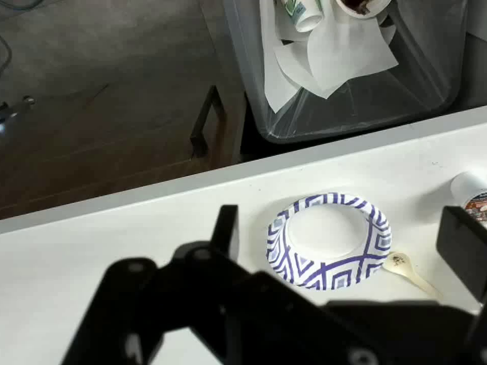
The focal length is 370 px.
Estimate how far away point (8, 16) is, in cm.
114.5
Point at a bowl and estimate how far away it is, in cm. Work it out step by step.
Position in the image: (328, 233)
Edges: (267, 241), (391, 241)
Size in pixels = 391 - 267 = 124 px
Real size ≈ 15.0 cm
Distance = focal length · real size / size in pixels = 370 · 15.0 / 124 = 44.8 cm
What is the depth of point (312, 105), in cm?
76.8
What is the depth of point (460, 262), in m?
0.144
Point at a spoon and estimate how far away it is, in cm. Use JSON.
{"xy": [396, 264], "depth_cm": 50.6}
